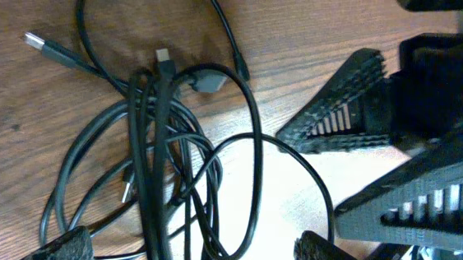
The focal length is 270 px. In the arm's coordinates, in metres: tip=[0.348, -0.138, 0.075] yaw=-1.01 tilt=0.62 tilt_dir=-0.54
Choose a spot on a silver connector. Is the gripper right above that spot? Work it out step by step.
Silver connector: at (34, 41)
Where the gripper would land: (124, 179)
Offset right in the image ≈ -0.041 m
Offset up in the image ≈ 0.077 m
Image right, in the arm's axes = (cos(yaw), sin(yaw)) = (cos(-1.01), sin(-1.01)) = (0.532, -0.847)
Image up, in the arm's axes = (-sin(yaw), cos(yaw)) = (0.847, 0.532)
Move = offset right × image right + offset up × image up = -0.041 × (0.532, -0.847) + 0.077 × (0.847, 0.532) = (0.043, 0.076) m
Target = tip + move = (0.348, -0.138) + (0.043, 0.076) = (0.391, -0.062) m
Distance to move = √(0.043² + 0.076²) = 0.087 m
Lined up (within 0.02 m)? 0.087 ≥ 0.02, so no
